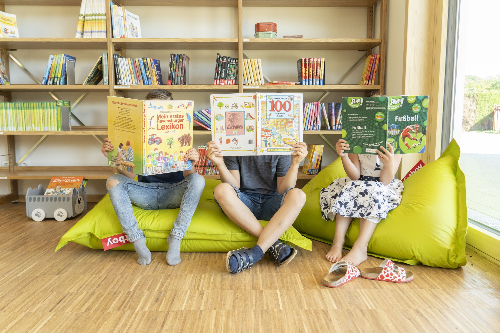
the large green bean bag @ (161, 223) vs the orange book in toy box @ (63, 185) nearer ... the large green bean bag
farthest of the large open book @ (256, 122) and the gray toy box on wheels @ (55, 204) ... the gray toy box on wheels
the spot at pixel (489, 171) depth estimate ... 7 feet
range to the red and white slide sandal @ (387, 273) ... 6 feet
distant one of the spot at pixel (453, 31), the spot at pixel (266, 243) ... the spot at pixel (453, 31)
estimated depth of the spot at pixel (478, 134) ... 7 feet
